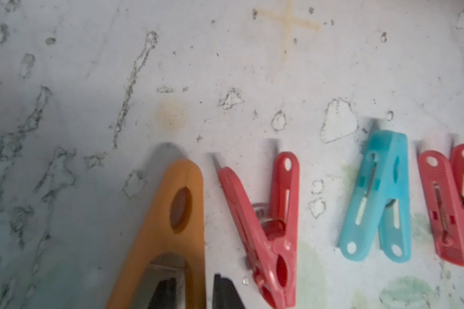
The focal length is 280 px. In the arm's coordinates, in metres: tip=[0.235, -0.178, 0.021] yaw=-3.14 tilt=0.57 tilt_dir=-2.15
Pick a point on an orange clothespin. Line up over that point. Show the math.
Orange clothespin: at (162, 237)
Spot straight below the gripper: (194, 282)
Gap right in the picture ≈ -0.010 m
Gap up in the picture ≈ 0.015 m
Picture right, in the arm's axes = (cos(yaw), sin(yaw)) = (cos(-3.14), sin(-3.14)) = (-1.000, -0.002)
Picture up, in the arm's axes = (-sin(yaw), cos(yaw)) = (0.002, -1.000)
Move = gap right × picture right + gap up × picture up = -0.010 × (-1.000, -0.002) + 0.015 × (0.002, -1.000) = (0.010, -0.015) m
Target = tip + move = (0.235, -0.178) + (0.010, -0.015) = (0.245, -0.193) m
Distance to move = √(0.010² + (-0.015)²) = 0.018 m
Already lined up (within 0.02 m)? 0.018 < 0.02, so yes
